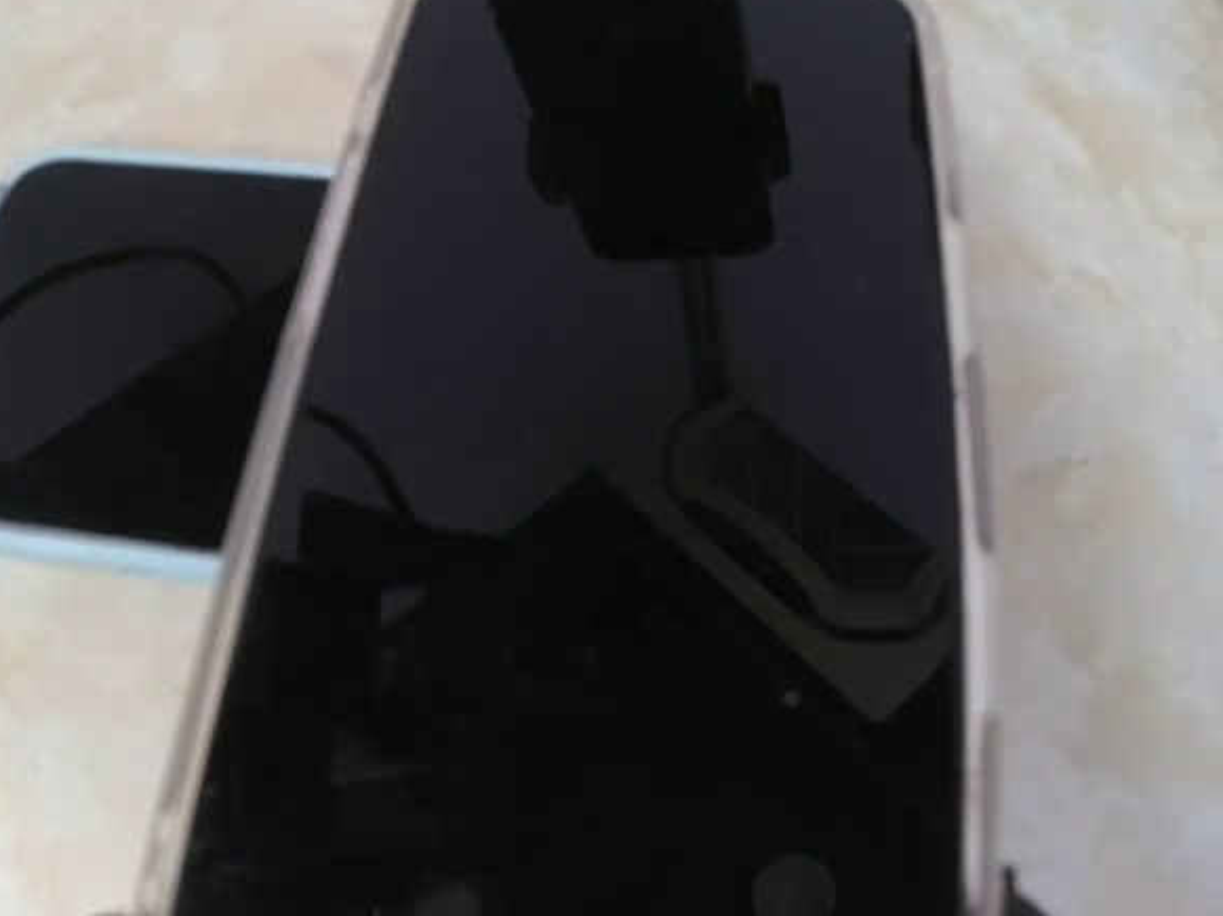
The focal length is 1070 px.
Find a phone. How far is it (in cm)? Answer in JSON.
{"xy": [598, 620], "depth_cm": 10.0}
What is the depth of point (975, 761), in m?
0.089
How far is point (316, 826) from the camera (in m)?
0.089
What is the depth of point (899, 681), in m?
0.094
